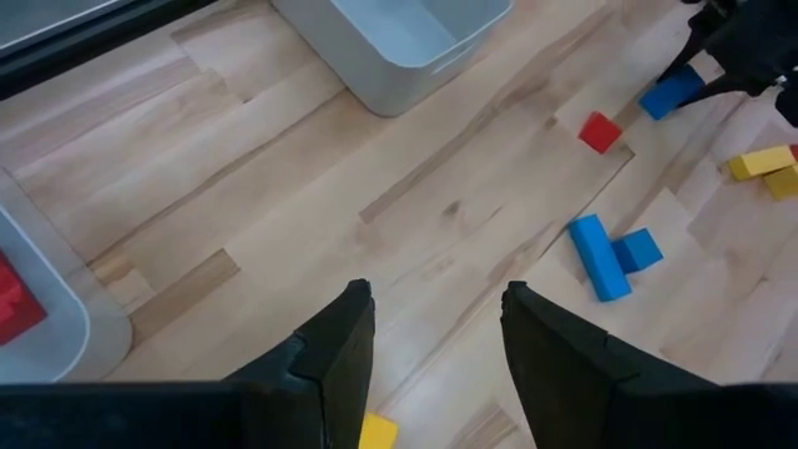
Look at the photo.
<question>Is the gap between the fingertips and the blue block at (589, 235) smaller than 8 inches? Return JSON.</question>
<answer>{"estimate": false}</answer>
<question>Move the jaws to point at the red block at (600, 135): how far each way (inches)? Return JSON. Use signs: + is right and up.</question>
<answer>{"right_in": 7.4, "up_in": 0.2}</answer>
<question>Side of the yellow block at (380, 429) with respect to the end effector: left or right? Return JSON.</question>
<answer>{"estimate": "left"}</answer>
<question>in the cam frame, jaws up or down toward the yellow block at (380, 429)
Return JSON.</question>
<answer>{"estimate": "down"}</answer>
